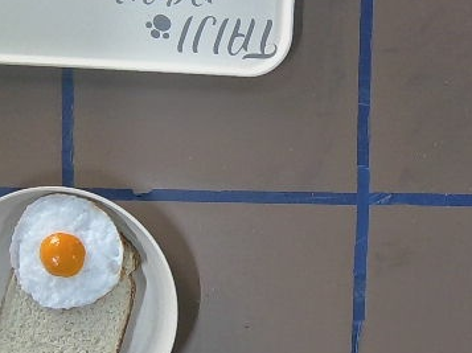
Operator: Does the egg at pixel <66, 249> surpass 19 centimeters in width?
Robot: no
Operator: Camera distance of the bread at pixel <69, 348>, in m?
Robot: 0.506
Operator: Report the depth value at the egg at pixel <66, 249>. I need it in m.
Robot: 0.483
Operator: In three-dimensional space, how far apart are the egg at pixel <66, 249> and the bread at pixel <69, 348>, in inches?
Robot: 3.4
